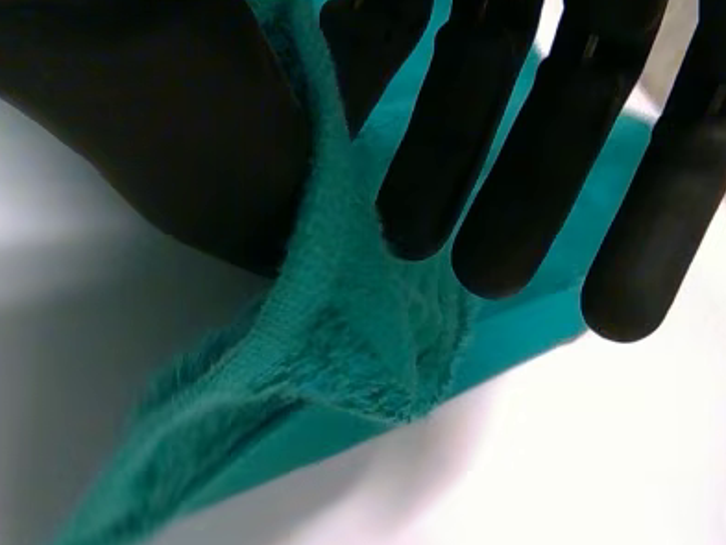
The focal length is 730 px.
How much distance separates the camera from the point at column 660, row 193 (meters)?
0.118 m or so.

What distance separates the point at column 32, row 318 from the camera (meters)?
0.143 m.

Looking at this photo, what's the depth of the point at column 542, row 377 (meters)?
Its depth is about 0.240 m.

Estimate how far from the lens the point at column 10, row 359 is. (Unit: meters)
It's roughly 0.135 m from the lens.

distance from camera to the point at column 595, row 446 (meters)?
Estimated at 0.237 m.

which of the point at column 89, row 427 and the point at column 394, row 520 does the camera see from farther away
Looks like the point at column 394, row 520.

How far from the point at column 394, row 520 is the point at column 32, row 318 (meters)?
It's about 0.089 m.

